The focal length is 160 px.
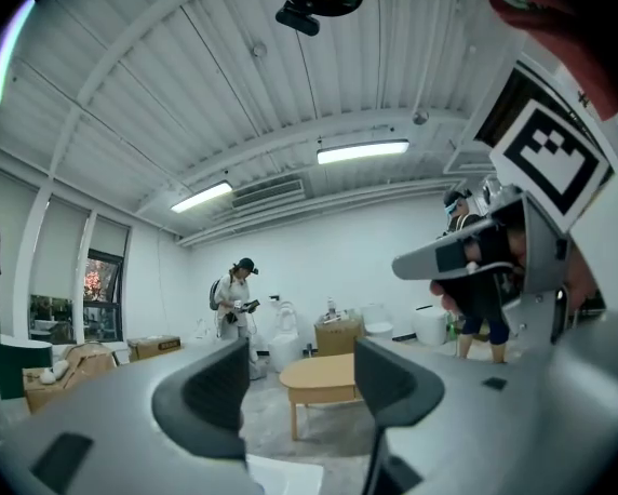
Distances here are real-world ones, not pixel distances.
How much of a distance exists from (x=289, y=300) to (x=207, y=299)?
5.939 feet

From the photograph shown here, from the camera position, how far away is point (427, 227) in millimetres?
2654

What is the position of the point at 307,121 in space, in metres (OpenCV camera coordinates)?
(-0.013, -1.447, 1.632)

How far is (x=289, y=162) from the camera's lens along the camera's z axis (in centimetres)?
221.5

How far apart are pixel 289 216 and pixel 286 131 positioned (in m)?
1.631

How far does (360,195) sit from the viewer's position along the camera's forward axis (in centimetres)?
260.4

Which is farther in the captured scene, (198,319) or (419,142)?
(198,319)

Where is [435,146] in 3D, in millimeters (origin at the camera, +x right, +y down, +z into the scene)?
(2051, -1672, 2053)

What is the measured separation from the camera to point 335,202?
8.834ft

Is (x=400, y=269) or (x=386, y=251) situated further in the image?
(x=386, y=251)

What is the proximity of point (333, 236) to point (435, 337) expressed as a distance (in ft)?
7.358

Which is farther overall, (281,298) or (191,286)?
(191,286)

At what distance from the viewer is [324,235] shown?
2926mm

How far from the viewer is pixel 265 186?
2.560 meters

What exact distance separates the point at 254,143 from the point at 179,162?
1077 mm

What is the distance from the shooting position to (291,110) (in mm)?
1495

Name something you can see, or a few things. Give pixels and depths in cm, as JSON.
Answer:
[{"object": "light wooden oval table", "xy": [322, 377], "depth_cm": 83.8}, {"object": "cap", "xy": [245, 264], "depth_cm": 178.9}]

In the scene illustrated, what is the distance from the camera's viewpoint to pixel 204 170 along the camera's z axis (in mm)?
1766
